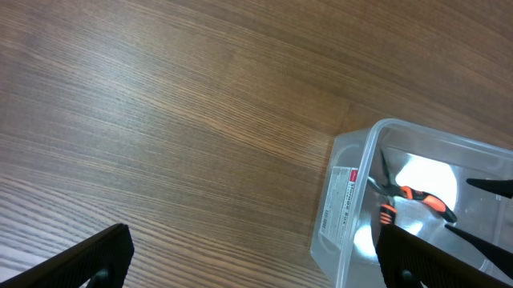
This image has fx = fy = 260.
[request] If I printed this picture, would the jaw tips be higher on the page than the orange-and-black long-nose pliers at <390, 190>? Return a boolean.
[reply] False
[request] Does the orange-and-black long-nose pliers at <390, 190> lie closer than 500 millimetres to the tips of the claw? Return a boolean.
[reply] True
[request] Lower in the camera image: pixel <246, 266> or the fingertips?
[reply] Pixel <246, 266>
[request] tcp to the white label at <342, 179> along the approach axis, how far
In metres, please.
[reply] Around 0.163 metres
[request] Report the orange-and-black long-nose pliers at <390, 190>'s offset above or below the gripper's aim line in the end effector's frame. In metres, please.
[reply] Down 0.132 metres
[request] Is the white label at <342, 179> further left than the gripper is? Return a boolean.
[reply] False
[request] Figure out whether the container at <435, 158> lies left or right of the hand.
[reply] Right
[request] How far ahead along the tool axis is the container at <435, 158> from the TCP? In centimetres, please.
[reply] Around 24.6 centimetres
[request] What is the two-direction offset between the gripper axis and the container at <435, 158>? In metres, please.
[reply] Right 0.251 metres, then down 0.104 metres
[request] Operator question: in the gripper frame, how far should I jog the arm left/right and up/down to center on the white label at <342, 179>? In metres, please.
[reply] Right 0.092 metres, then down 0.083 metres
